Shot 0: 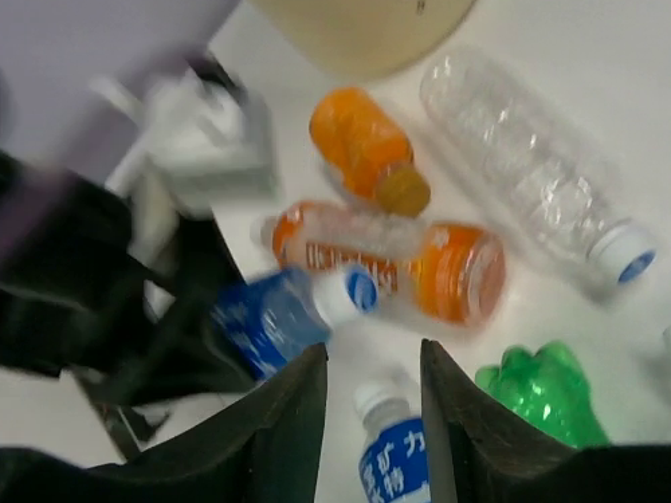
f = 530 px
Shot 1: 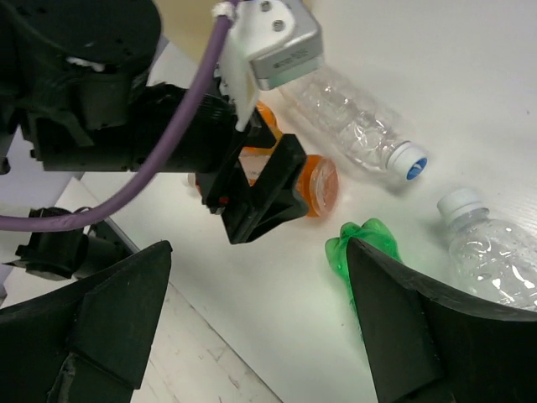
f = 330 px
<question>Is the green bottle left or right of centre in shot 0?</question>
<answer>Right</answer>
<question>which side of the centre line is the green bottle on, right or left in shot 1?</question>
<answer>Right</answer>
